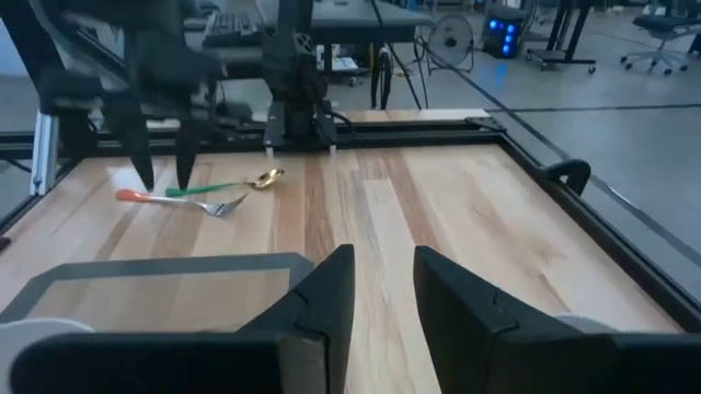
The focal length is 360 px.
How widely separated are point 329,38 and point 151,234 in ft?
2.41

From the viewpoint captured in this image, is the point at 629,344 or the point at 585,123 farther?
the point at 585,123

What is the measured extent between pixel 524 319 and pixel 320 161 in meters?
0.54

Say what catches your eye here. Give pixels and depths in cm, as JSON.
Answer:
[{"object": "fork", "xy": [175, 201], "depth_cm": 48.8}]

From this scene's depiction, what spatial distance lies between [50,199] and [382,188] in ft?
1.52

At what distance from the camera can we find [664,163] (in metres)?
2.54

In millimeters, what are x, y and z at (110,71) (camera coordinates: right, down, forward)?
(-351, -186, 511)

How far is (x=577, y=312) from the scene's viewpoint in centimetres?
35.0

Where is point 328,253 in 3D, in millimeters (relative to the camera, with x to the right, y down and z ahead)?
(-27, 62, 411)

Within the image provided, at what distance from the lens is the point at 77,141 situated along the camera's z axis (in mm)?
562

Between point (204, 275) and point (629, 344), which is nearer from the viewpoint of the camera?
point (629, 344)

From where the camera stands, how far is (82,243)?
415 mm

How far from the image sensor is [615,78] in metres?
4.20

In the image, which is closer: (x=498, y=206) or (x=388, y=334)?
(x=388, y=334)

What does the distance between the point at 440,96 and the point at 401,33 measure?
261.9 centimetres

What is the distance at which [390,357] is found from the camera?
30.6 centimetres

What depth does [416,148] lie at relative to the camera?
2.089 feet

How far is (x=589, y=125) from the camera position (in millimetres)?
3075
